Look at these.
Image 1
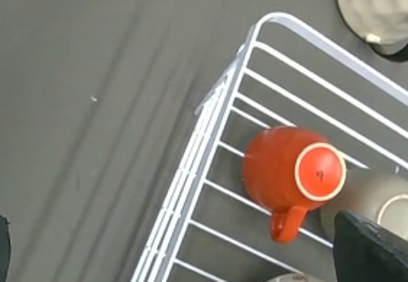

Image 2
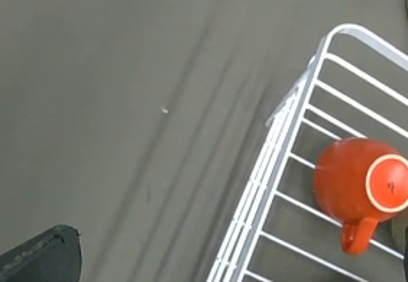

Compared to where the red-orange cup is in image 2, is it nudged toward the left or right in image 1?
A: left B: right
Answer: A
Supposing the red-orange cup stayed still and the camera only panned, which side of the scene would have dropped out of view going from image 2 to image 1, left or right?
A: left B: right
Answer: A
